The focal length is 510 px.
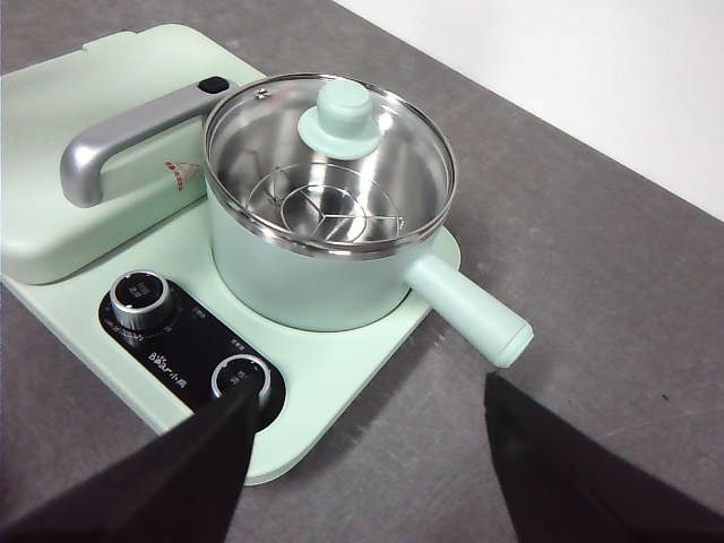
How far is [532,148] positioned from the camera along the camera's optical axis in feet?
2.021

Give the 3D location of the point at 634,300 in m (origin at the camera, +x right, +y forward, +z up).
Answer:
(0.253, 0.493, -0.029)

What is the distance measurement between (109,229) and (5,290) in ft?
0.380

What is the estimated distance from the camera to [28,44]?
1.804 feet

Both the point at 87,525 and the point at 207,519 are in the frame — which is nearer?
the point at 87,525

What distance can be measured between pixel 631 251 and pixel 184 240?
0.440m

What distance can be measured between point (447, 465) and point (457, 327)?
115 millimetres

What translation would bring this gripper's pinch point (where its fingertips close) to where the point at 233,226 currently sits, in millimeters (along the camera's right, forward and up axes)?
(-79, 166, 54)

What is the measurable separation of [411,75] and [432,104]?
63 millimetres

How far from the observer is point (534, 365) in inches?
16.74

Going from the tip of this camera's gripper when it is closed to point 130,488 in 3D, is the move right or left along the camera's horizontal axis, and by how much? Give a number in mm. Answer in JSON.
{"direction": "left", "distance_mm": 37}

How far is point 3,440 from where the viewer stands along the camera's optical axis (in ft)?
1.029

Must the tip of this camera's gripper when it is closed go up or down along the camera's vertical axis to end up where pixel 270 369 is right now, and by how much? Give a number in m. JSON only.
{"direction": "down", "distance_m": 0.032}

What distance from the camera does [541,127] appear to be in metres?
0.649

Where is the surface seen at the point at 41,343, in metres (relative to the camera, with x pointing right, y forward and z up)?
(-0.229, 0.355, -0.051)

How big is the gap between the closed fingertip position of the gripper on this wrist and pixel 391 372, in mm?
277

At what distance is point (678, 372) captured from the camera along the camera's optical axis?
0.449m

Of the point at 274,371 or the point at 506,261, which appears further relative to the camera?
the point at 506,261

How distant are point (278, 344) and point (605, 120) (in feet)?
1.648

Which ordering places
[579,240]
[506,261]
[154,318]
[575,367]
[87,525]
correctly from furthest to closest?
[579,240]
[506,261]
[575,367]
[154,318]
[87,525]

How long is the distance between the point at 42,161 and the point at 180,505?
0.335 m

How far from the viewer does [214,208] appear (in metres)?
0.300

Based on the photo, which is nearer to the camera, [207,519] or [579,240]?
[207,519]

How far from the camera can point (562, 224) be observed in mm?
542

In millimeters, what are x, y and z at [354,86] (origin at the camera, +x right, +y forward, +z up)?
(-9, 293, 105)

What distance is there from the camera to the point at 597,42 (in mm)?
576

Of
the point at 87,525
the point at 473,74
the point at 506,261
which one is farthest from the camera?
the point at 473,74
